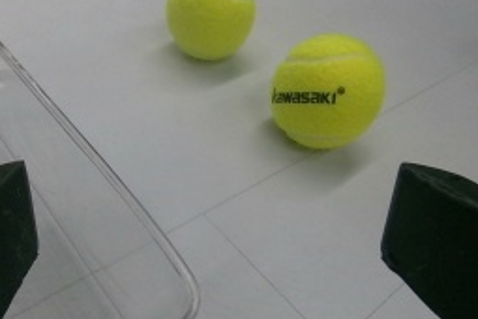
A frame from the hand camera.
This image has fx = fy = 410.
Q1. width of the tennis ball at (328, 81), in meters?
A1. about 0.060 m

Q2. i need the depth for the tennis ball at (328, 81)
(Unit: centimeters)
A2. about 21.8 cm

